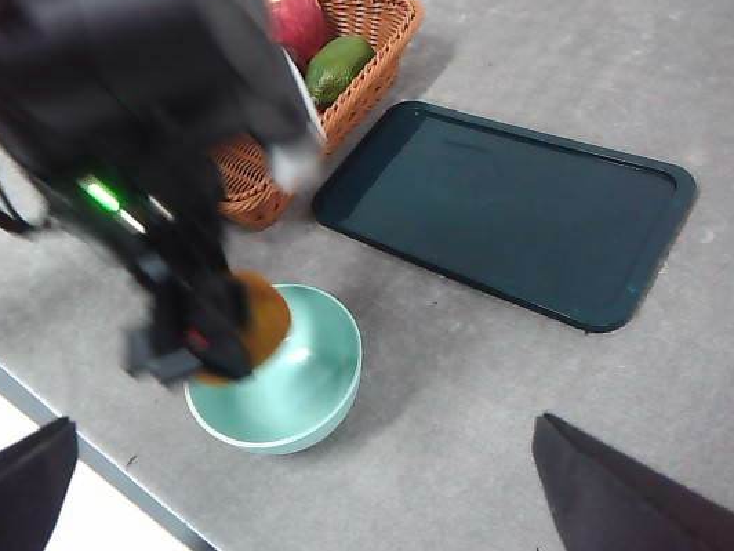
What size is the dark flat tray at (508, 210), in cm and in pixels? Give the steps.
Real span ≈ 26.9 cm
Edge pixels: (358, 144), (664, 260)
Span in the image = √((664 − 358)² + (260 − 144)²) = 327 px
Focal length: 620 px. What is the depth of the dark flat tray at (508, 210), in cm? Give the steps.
Depth = focal length × real span / span in the image = 620 × 26.9 / 327 = 51.0 cm
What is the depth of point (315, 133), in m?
0.25
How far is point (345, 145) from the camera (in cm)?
58.5
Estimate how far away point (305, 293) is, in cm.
42.8
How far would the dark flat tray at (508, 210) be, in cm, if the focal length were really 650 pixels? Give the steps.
Depth = focal length × real span / span in the image = 650 × 26.9 / 327 = 53.5 cm
